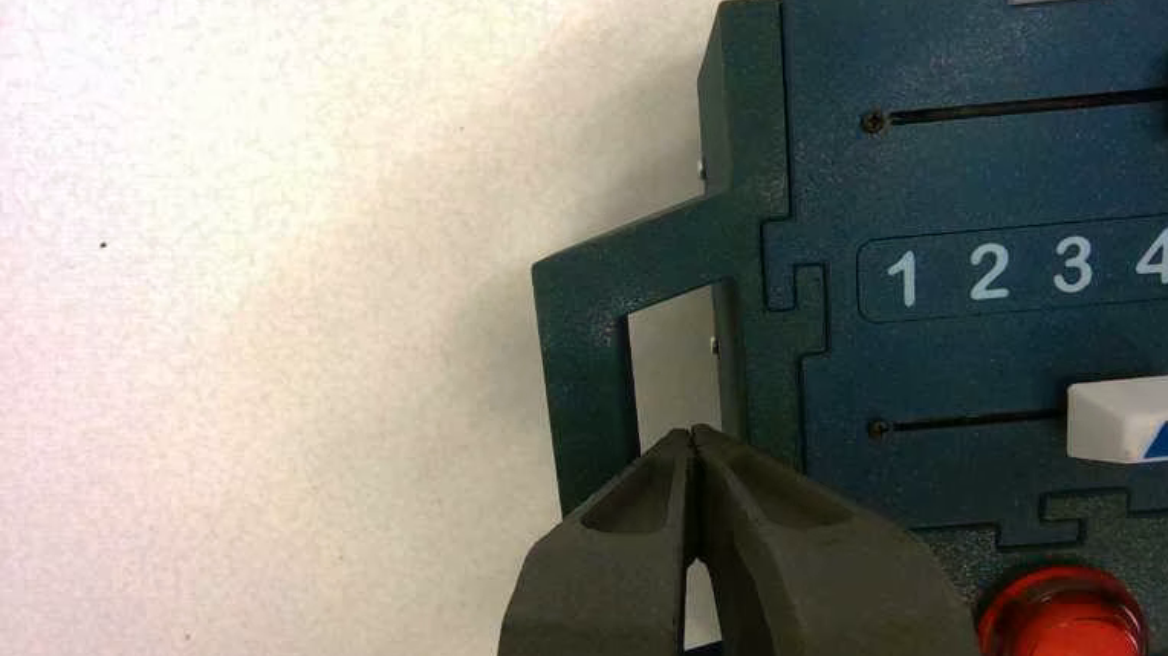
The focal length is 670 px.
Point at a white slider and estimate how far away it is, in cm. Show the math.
Position in the image: (1141, 419)
Edges: (1133, 377), (1139, 463)
Span in pixels = sqrt((1139 - 1133)^2 + (463 - 377)^2) = 86 px
Actual span: about 1.5 cm
Distance = focal length * actual span / span in pixels = 670 * 1.5 / 86 = 11.7 cm
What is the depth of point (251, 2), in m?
0.181
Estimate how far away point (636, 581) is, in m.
0.076
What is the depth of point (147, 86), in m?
0.187
